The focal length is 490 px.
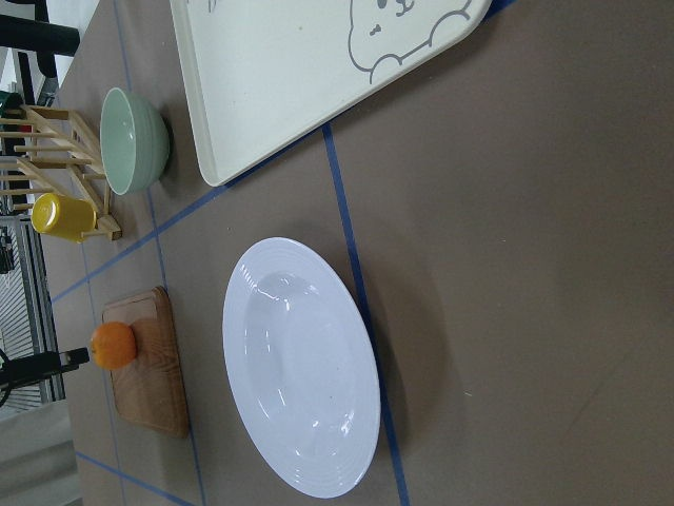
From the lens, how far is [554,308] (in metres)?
0.27

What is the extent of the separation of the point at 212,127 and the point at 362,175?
0.790ft

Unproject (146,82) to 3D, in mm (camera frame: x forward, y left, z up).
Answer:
(671, 263, 233)

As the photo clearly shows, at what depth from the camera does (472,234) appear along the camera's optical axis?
308 mm

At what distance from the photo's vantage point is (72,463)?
5.424 ft

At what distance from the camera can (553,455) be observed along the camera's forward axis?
282mm

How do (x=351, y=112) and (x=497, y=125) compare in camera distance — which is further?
(x=351, y=112)

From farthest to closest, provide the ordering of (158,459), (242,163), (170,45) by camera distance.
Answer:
(158,459) > (170,45) > (242,163)

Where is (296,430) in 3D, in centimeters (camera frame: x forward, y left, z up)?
(44.1, 3.7, -16.3)

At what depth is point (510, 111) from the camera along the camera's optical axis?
28.1 cm

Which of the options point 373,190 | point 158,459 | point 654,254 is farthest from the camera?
point 158,459

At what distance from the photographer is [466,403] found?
0.33 m

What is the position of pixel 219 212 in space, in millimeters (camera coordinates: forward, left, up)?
(552, 134, 44)

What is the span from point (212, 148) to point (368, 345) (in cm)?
31.7

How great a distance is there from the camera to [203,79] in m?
0.54

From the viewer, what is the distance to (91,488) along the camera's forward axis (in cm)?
115.8

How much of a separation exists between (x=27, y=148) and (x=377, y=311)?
0.68m

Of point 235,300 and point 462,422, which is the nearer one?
point 462,422

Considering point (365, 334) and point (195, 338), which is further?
point (195, 338)

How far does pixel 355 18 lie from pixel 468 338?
245 millimetres

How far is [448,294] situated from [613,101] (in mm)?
148

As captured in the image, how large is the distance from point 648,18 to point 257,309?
1.197ft

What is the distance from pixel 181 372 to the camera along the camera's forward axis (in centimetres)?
67.9
